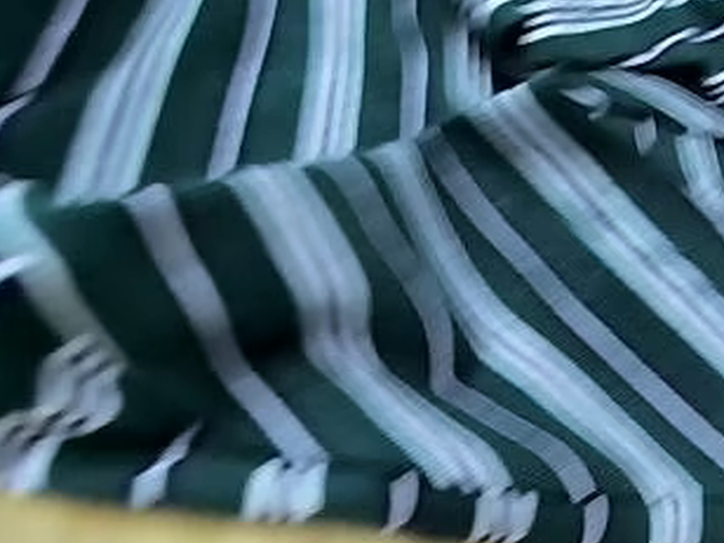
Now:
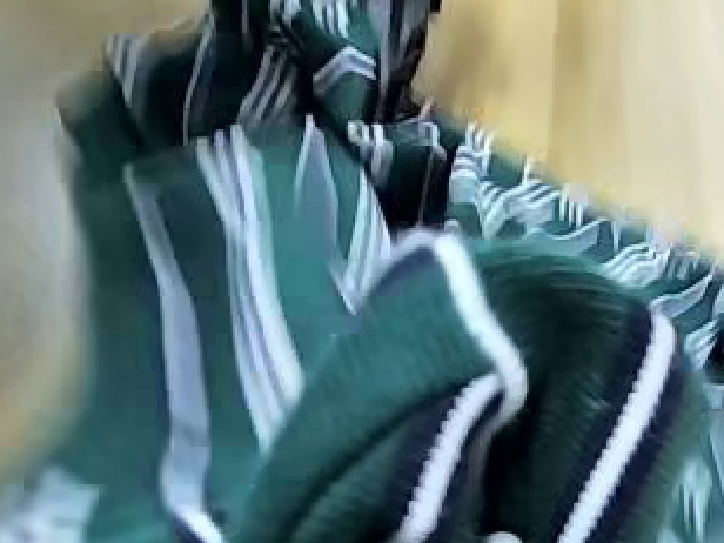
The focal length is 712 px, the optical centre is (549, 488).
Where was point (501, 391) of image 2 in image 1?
moved
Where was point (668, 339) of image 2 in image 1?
moved
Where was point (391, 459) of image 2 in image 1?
moved
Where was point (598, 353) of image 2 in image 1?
moved
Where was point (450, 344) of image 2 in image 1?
moved
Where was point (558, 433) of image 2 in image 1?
moved
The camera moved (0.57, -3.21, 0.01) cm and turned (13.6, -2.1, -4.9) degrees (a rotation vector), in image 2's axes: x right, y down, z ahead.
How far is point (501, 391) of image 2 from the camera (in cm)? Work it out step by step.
Same point in image 1: it moved, so can't triangulate
Depth by eye ≈ 6.8 cm
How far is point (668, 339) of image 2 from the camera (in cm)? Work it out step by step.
Same point in image 1: it moved, so can't triangulate
Depth by eye ≈ 7.5 cm
